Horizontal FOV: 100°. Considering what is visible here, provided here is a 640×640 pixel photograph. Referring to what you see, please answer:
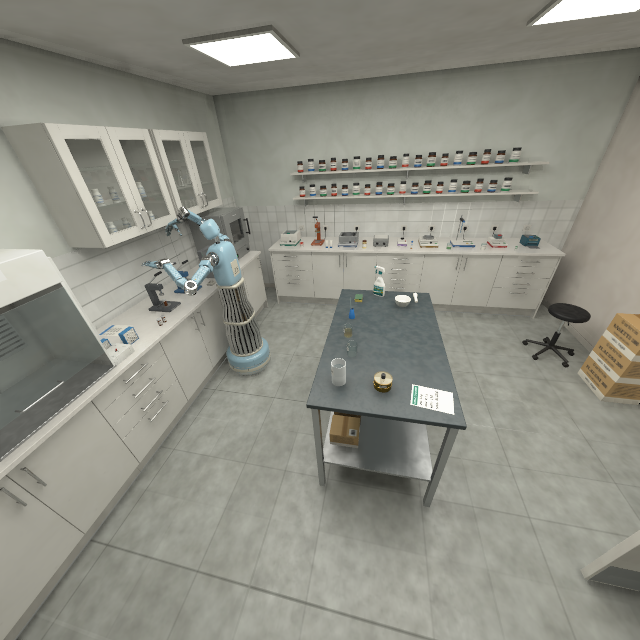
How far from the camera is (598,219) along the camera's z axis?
116.92 inches

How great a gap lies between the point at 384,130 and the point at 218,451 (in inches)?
154.01

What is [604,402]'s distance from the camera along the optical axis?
2.402 meters

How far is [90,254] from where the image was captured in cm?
209.7

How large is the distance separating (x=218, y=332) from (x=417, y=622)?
262.9 centimetres

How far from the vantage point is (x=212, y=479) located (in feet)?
6.618

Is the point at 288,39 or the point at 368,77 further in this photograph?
the point at 368,77

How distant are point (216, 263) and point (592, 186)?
14.026 feet

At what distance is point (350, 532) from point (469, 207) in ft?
12.452

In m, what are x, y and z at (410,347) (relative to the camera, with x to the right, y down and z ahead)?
(0.608, 0.185, 1.785)

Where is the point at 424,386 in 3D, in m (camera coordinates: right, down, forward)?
(0.588, 0.374, 1.495)

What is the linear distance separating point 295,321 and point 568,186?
12.275ft

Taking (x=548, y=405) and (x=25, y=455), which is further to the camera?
(x=548, y=405)

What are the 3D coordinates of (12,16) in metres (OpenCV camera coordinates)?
(-1.542, -1.522, 1.332)

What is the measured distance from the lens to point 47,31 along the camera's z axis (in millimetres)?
1504

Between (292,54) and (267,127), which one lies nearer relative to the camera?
(292,54)

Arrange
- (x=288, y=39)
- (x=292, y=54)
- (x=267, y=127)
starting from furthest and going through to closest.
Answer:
(x=267, y=127) > (x=292, y=54) > (x=288, y=39)

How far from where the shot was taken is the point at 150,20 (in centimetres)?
145.5

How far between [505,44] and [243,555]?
13.991ft

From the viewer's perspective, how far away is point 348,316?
7.055 ft

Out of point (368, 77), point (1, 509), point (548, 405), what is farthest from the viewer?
point (368, 77)

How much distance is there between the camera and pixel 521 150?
3.079 metres

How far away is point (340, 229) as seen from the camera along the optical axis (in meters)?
3.990
